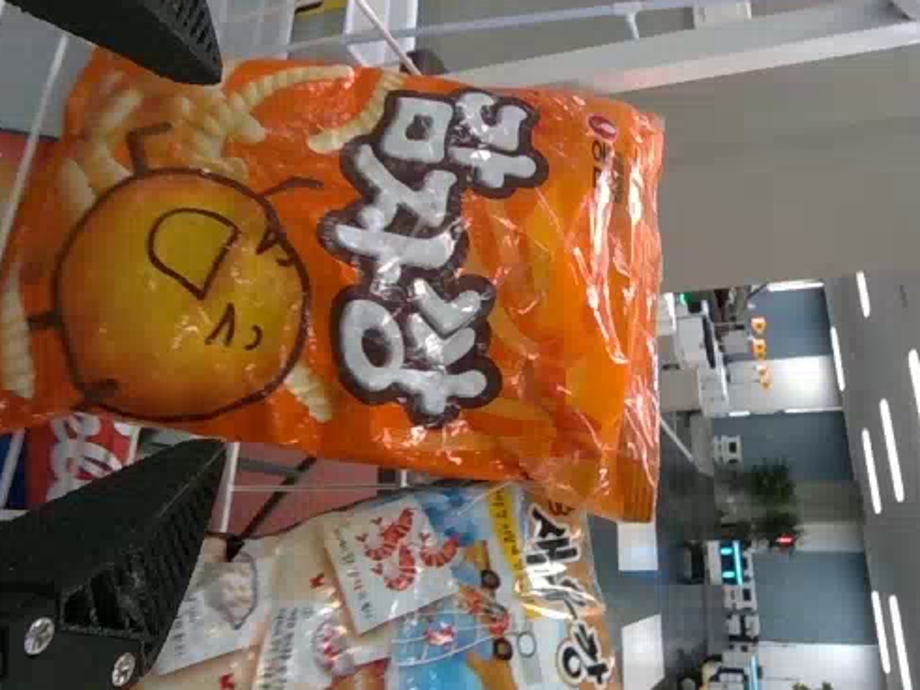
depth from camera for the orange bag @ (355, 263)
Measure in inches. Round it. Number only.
9
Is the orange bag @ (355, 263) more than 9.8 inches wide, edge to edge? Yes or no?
No.
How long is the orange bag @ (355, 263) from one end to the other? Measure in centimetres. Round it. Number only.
21
